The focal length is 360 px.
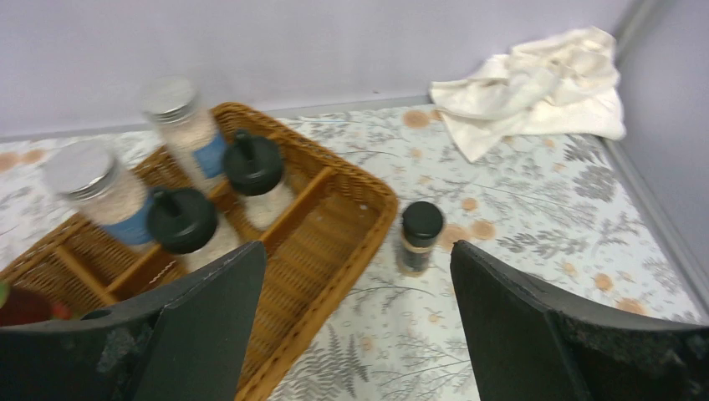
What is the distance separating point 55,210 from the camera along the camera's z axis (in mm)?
479

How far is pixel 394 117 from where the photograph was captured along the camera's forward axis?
1.823 ft

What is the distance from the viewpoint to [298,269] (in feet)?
1.379

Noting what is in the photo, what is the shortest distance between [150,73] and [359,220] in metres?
0.363

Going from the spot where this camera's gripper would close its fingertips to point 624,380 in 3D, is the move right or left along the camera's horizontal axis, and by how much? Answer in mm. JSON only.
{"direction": "right", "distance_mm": 41}

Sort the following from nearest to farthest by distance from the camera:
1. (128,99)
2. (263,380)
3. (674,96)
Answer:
(263,380), (674,96), (128,99)

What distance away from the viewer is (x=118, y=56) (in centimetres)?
47.8

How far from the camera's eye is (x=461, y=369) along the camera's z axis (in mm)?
367

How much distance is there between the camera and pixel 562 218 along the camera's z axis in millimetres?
457

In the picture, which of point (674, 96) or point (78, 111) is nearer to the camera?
point (674, 96)

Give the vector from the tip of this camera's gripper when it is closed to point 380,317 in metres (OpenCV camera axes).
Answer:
(0.026, 0.105, 0.248)

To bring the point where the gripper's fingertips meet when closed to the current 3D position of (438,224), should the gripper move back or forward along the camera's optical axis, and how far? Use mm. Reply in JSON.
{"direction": "forward", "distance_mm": 189}

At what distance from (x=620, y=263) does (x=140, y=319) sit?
1.645ft

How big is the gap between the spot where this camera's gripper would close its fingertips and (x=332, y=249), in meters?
0.287

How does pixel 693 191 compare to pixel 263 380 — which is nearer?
pixel 263 380

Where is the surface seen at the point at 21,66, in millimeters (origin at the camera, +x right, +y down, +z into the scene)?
(-446, -183, 474)

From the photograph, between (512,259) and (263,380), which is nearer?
(263,380)

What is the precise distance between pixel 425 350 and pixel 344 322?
91mm

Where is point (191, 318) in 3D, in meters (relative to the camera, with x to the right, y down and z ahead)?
(-0.040, 0.027, 0.086)

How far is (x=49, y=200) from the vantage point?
0.487m

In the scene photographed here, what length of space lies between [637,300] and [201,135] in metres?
0.513

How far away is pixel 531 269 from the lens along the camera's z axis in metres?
0.422

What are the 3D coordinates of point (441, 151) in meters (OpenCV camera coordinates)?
(0.120, -0.076, 0.519)

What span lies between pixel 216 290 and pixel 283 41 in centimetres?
46.6

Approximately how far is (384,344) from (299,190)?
220mm

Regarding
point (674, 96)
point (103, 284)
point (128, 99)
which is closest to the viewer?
point (103, 284)

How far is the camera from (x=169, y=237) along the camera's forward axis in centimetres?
32.4
